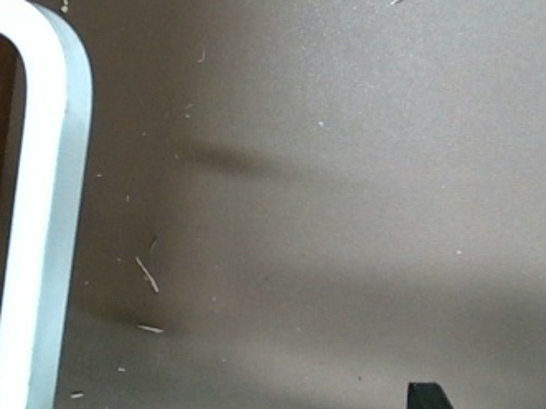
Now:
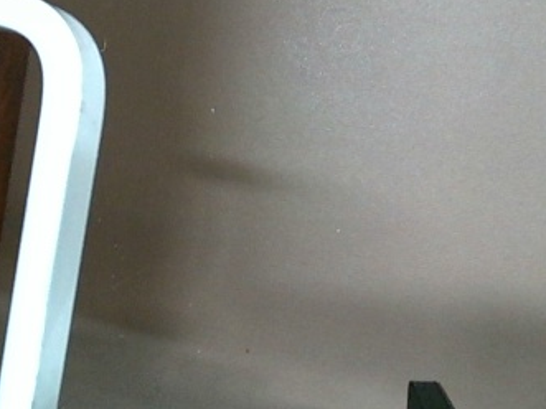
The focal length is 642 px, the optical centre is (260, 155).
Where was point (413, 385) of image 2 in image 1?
on the gripper
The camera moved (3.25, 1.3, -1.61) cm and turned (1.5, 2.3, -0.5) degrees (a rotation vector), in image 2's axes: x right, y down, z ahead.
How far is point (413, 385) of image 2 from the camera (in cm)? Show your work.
Match in image 1: it moves with the camera, so can't triangulate
Depth by eye ≈ 14.3 cm
